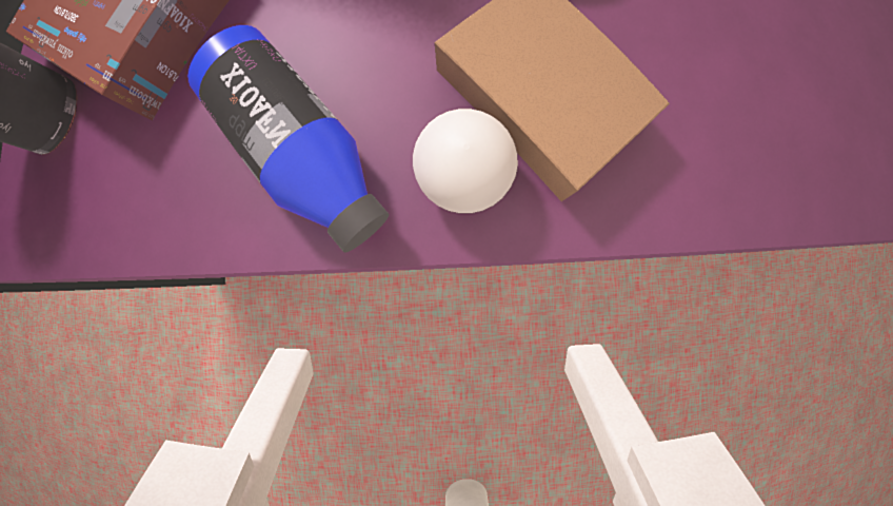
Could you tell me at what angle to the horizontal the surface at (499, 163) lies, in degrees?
40
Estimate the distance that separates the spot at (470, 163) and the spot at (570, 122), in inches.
2.4
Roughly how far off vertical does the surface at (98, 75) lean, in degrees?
90
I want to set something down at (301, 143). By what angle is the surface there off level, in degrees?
12
